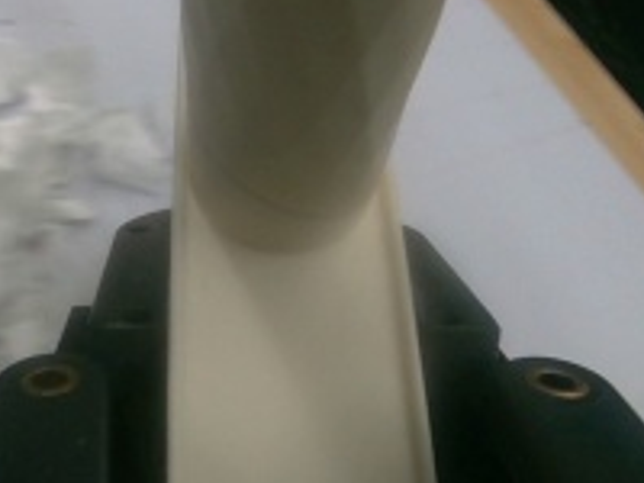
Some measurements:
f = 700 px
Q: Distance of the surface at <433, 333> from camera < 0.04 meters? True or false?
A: False
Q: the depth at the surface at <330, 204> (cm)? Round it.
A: About 9 centimeters
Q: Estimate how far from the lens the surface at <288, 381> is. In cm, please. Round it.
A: About 8 centimeters
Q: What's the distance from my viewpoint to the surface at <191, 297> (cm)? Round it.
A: About 8 centimeters
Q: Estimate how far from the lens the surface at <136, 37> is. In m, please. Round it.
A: About 0.27 meters
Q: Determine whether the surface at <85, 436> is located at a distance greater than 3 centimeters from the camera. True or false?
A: True
